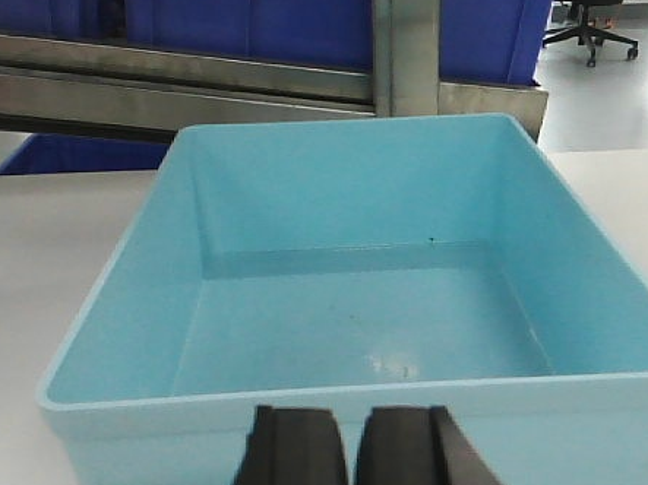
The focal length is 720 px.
The blue box near 552,460 — depth? No need to be exact. Tell me briefly.
Answer:
The distance from the camera to the blue box near 552,460 is 0.28 m.
For this image, determine the depth of the spot at 163,76. No need to be exact. Tell me briefly.
Answer:
Seen from the camera, the spot at 163,76 lies at a depth of 0.71 m.
How far back from the lens is the spot at 446,186? No need to be exact. Tell me briefly.
Answer:
The camera sees the spot at 446,186 at a depth of 0.55 m.
Depth order question: does the spot at 269,424 come after the spot at 103,484 going away from the camera? Yes or no?
Answer:
no
distance from camera to the spot at 493,65? No need to be exact. Tell me briefly.
Answer:
From the lens, the spot at 493,65 is about 0.77 m away.
